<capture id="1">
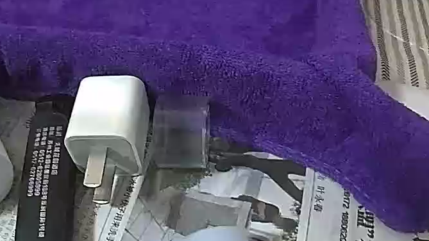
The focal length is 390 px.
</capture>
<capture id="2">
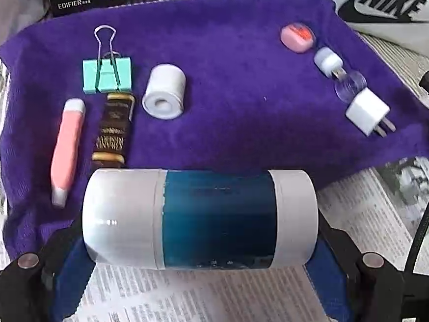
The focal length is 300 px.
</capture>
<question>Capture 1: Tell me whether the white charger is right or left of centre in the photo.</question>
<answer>left</answer>
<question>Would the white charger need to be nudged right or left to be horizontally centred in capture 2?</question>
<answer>left</answer>
